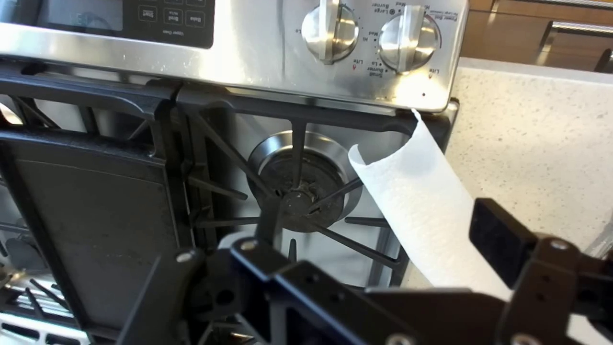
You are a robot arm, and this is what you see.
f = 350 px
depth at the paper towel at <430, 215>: 33 cm
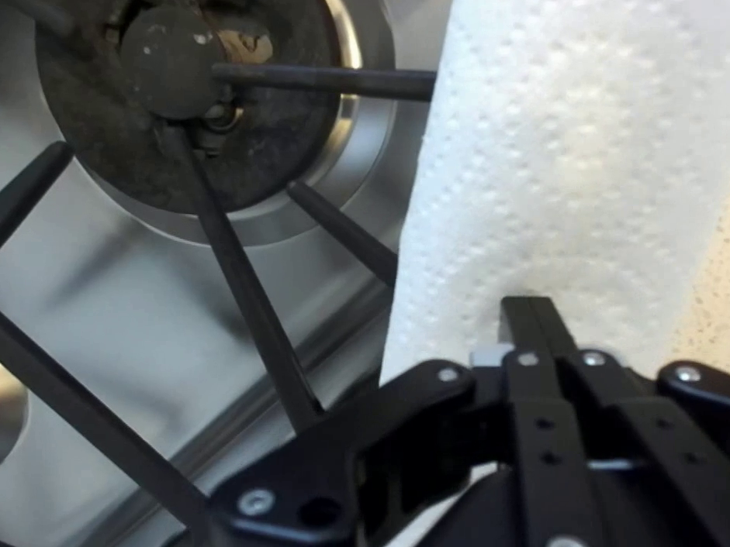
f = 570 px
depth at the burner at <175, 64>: 21 cm
